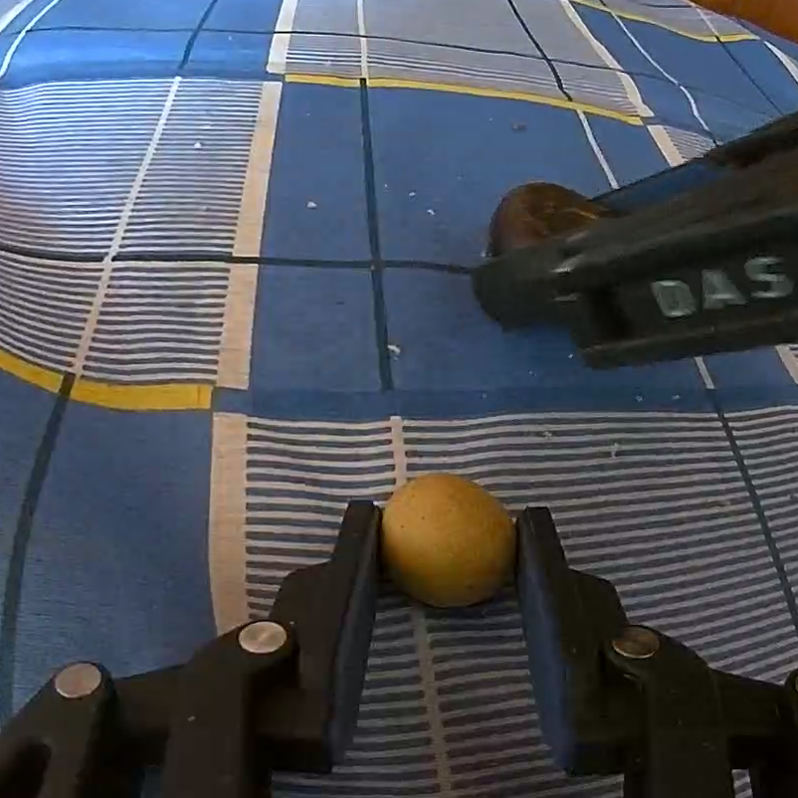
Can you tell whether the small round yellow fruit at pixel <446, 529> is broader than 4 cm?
No

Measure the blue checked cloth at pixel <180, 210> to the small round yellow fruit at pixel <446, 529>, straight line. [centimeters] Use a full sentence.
From the blue checked cloth at pixel <180, 210> to the small round yellow fruit at pixel <446, 529> it is 12.7 cm.

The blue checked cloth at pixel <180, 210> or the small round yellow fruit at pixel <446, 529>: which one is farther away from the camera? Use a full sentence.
Seen from the camera, of the blue checked cloth at pixel <180, 210> and the small round yellow fruit at pixel <446, 529> the further one is the blue checked cloth.

